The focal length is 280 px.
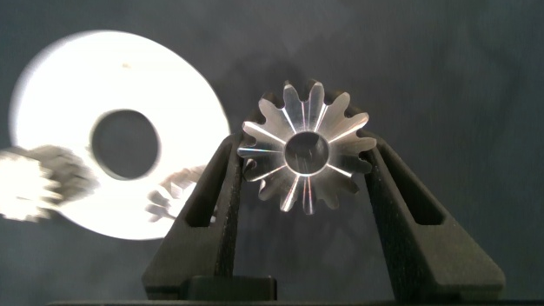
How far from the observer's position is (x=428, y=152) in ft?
0.638

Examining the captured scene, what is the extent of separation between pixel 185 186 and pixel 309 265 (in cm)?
11.2

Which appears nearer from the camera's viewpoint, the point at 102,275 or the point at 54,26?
the point at 54,26

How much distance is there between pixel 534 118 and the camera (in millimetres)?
190

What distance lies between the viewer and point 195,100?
0.181 metres

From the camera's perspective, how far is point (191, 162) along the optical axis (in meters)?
0.188

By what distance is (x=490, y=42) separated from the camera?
17.8 cm

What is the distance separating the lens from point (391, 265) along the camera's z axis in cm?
8.9

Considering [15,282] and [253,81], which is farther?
[15,282]

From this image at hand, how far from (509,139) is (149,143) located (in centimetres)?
24.8

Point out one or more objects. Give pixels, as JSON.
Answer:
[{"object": "larger gear", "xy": [308, 156]}]

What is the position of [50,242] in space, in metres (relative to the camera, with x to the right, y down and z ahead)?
(-0.166, 0.067, 0.212)

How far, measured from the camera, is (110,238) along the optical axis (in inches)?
8.31

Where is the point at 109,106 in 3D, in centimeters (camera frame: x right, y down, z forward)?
(-10.4, -3.0, 18.1)

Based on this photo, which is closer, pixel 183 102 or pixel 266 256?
pixel 183 102

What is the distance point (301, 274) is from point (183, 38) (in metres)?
0.188

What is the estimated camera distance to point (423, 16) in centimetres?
17.5

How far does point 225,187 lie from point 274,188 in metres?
0.022
